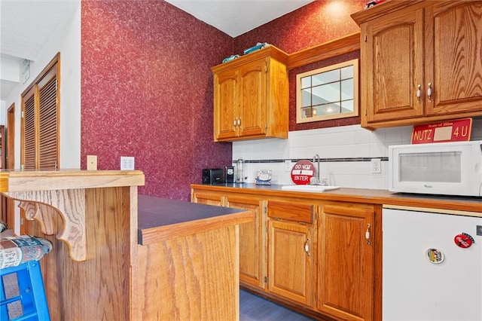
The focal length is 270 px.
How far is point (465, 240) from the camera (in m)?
1.336
